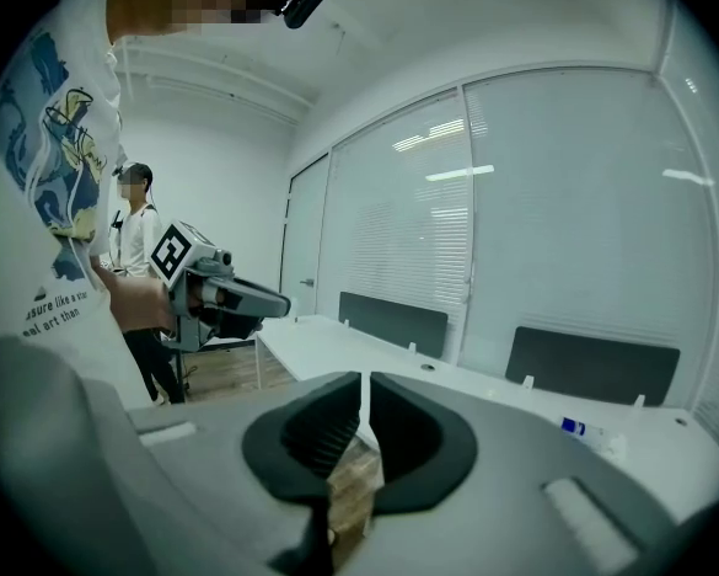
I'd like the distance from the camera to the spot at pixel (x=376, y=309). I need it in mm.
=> 1136 mm.
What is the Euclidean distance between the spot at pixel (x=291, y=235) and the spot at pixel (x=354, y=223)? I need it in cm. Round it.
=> 114 cm.
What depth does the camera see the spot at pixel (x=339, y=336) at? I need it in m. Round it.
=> 1.12 m.
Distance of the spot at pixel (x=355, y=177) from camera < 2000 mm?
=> Yes.
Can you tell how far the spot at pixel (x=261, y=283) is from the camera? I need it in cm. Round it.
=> 235 cm.
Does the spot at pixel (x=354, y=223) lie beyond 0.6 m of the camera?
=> Yes.
